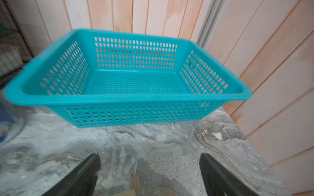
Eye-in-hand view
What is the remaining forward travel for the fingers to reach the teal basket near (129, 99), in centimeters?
6.6 cm
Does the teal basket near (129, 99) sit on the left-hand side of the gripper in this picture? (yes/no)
yes
